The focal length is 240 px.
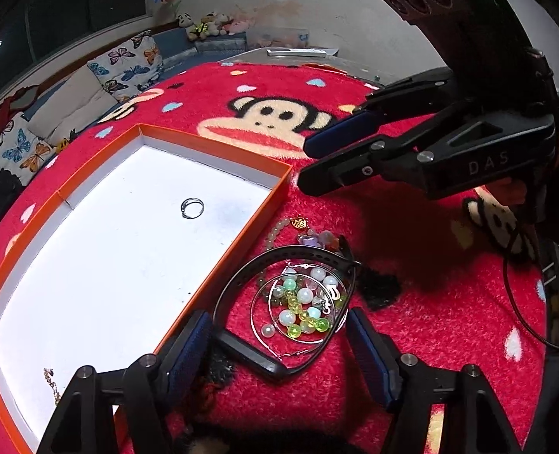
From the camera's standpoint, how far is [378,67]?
145.1 centimetres

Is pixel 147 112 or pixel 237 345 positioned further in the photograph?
pixel 147 112

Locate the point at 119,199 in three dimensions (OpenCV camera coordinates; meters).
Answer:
(-0.147, -0.029, 0.184)

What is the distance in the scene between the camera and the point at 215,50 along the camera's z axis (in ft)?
5.37

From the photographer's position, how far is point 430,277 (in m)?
0.15

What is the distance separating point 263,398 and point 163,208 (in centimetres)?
15.6

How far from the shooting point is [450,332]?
0.12 meters

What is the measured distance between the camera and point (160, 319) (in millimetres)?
126

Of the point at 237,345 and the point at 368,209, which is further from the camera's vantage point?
the point at 368,209

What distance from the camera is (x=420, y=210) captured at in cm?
19.0

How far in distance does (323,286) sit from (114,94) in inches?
73.17

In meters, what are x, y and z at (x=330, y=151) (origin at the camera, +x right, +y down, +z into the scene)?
(0.035, -0.053, 0.158)

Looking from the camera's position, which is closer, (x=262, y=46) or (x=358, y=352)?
(x=358, y=352)

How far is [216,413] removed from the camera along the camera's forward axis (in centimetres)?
9.6

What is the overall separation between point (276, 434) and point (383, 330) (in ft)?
0.29

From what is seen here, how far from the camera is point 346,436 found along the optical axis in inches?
3.46

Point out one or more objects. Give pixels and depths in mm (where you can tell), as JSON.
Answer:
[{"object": "silver ring", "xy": [192, 208]}, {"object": "small gold chain", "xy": [51, 383]}, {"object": "thin silver bangle", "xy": [256, 328]}, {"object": "black cable", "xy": [516, 310]}, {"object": "black watch band", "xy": [262, 363]}, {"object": "gold charm", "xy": [298, 222], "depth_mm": 179}]

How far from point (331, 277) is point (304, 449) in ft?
0.35
